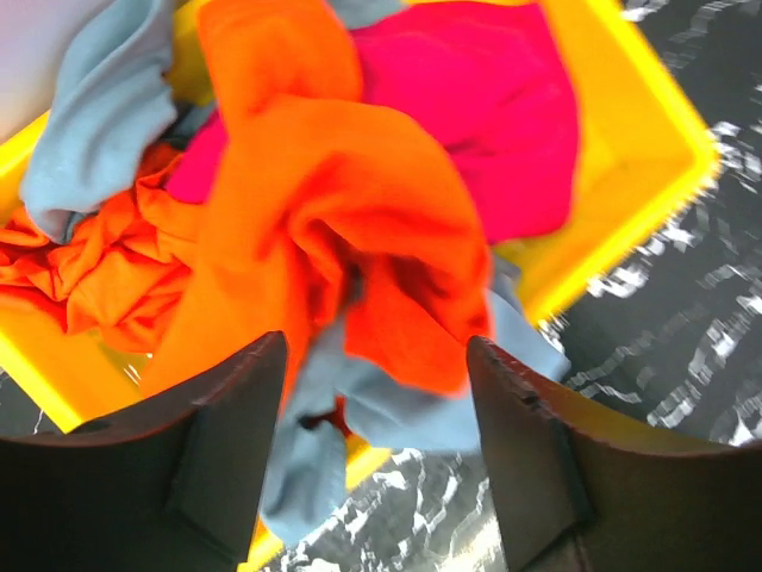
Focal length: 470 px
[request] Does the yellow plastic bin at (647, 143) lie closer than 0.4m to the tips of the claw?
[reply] Yep.
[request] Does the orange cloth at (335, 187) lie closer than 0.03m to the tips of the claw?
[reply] Nope.
